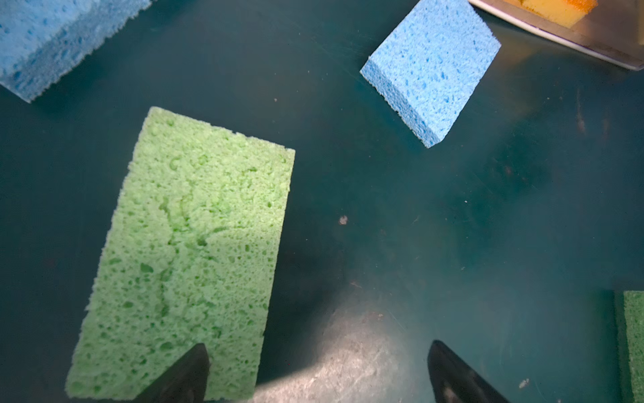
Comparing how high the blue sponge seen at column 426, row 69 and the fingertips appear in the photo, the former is higher.
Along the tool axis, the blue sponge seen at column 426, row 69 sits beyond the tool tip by 126mm.
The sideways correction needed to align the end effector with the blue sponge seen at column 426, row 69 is 79mm right.
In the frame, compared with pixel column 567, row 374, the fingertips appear higher.
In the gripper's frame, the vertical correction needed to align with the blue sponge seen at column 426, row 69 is 105mm up.
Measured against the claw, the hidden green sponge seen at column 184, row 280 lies left.
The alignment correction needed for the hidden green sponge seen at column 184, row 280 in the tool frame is 56mm left and 23mm up.
